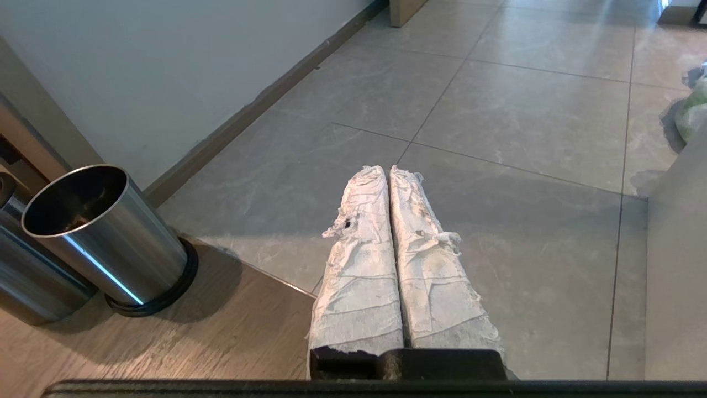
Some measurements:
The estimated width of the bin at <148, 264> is 7 inches.
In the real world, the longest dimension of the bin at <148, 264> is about 14 inches.
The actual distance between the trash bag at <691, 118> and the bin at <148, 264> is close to 59 inches.
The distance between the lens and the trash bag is 40 inches.
